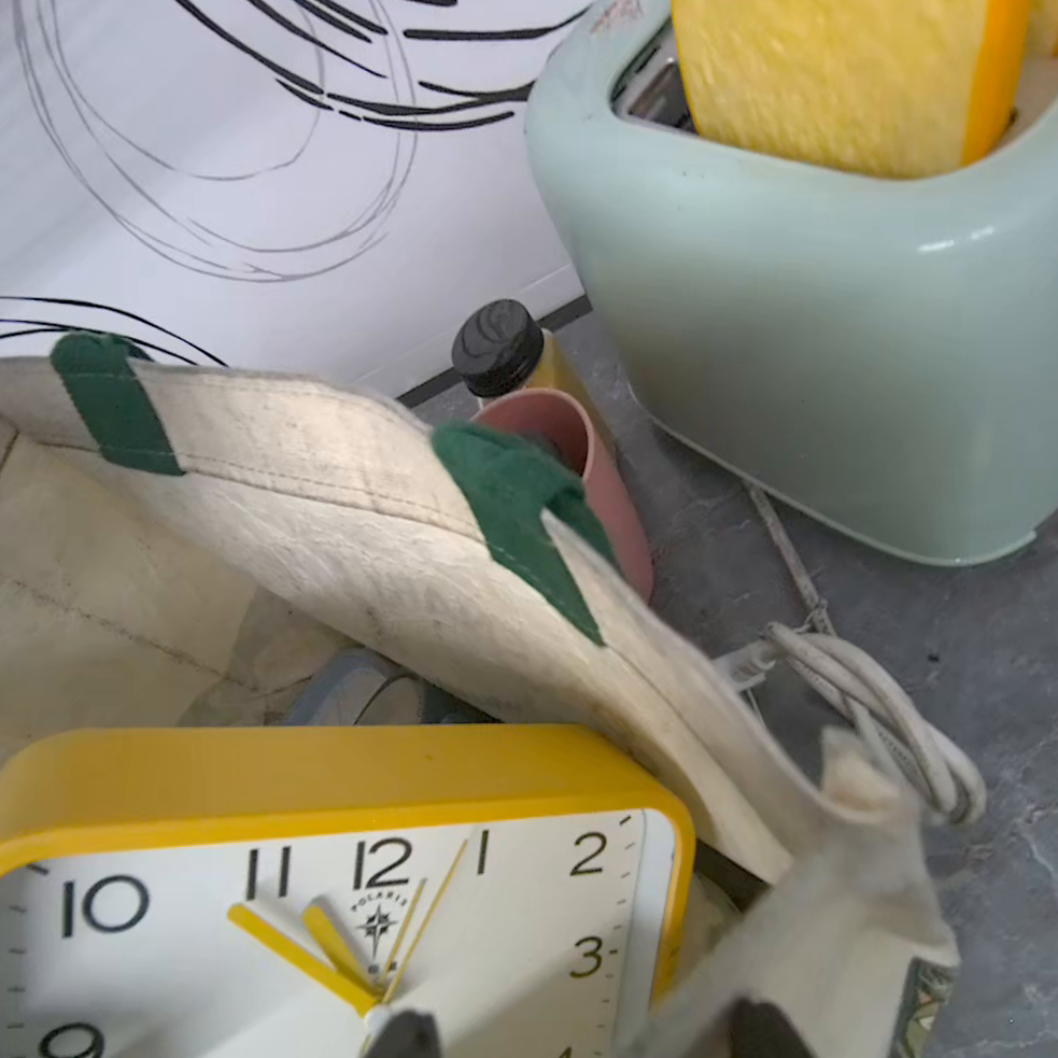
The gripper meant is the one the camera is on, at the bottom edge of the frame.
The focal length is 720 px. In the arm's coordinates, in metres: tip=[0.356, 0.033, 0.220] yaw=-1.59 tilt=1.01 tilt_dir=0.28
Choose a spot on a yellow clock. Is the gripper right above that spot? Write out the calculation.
Yellow clock: at (311, 960)
Going straight down, the gripper lands at: (832, 1041)
Offset right in the picture ≈ -0.064 m
Offset up in the picture ≈ 0.012 m
Picture right, in the arm's axes = (cos(yaw), sin(yaw)) = (cos(-1.59), sin(-1.59)) = (-0.019, -1.000)
Picture up, in the arm's axes = (-sin(yaw), cos(yaw)) = (1.000, -0.019)
Move = offset right × picture right + offset up × picture up = -0.064 × (-0.019, -1.000) + 0.012 × (1.000, -0.019) = (0.013, 0.064) m
Goal = tip + move = (0.356, 0.033) + (0.013, 0.064) = (0.369, 0.097) m
Length of the move = √(0.013² + 0.064²) = 0.065 m
Lined up (within 0.02 m)? 0.065 ≥ 0.02, so no
